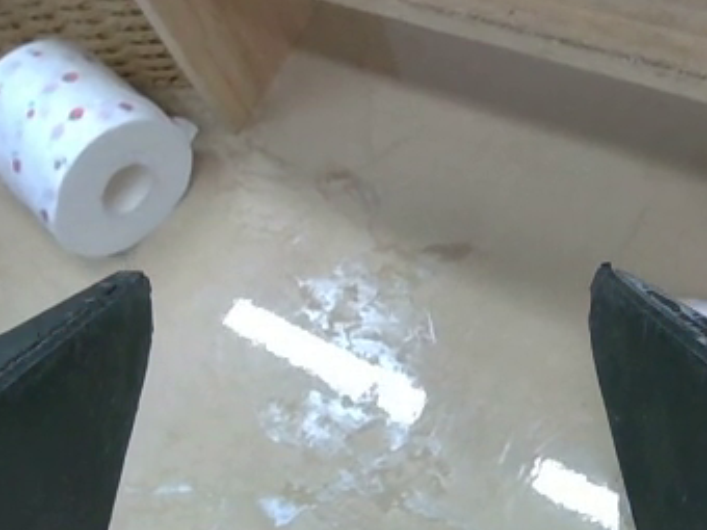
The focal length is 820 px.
<question>In order to align with the roll near (88, 152), should the arm translate left or right?</question>
<answer>Relative to the end effector, the roll near (88, 152) falls on the left.</answer>
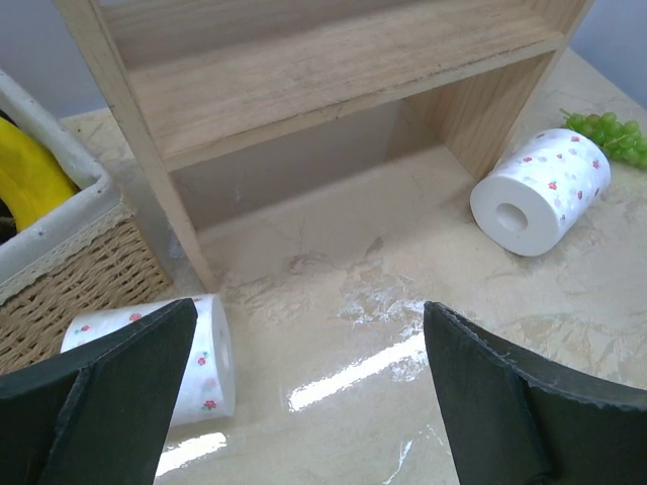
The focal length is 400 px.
<question>In order to align with the cream-wrapped roll near (207, 389), should the arm translate left or right?</question>
<answer>Relative to the end effector, the cream-wrapped roll near (207, 389) falls on the left.</answer>
